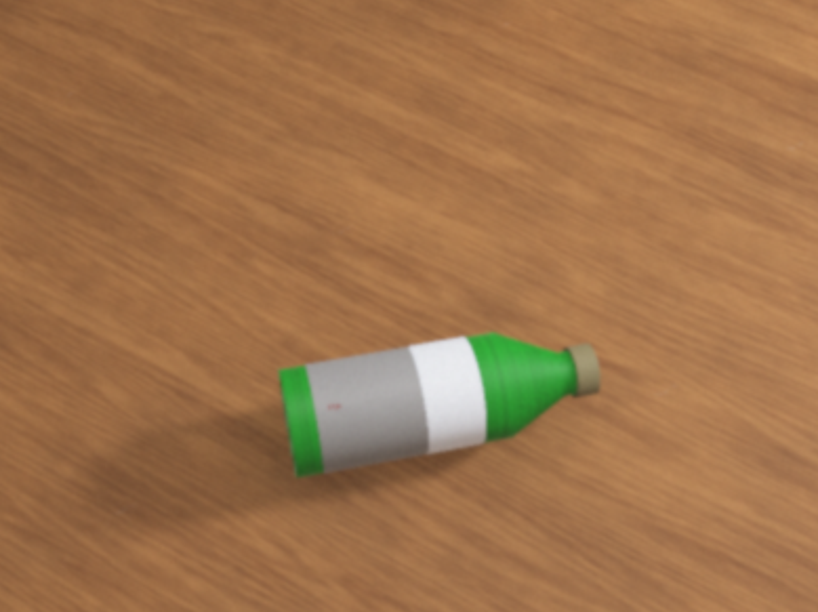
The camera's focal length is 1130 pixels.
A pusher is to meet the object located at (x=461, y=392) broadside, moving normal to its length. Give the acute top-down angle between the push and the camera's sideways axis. 74 degrees.
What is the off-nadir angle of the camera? 34 degrees.
